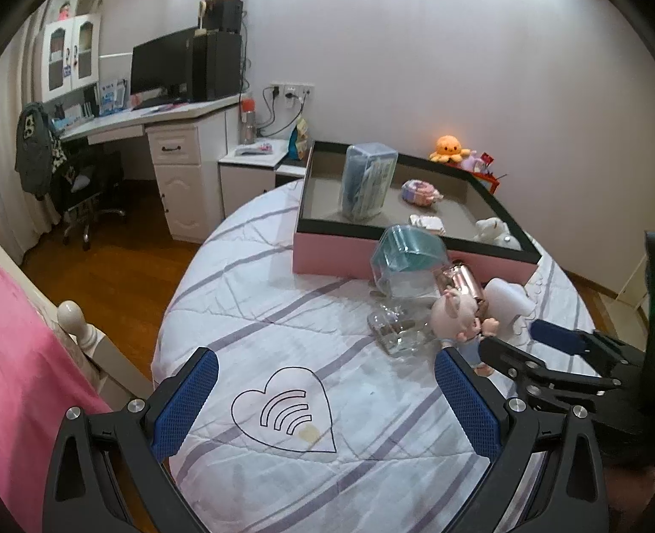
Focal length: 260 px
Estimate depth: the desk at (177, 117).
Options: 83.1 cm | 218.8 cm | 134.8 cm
83.1 cm
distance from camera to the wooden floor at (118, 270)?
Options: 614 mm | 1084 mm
1084 mm
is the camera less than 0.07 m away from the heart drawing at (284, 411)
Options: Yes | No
No
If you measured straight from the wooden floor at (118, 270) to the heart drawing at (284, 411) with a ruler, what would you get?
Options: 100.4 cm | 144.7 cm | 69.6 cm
144.7 cm
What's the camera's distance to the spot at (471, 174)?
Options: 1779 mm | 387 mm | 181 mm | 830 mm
387 mm
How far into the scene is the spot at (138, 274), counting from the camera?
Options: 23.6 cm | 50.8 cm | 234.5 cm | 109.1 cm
109.1 cm
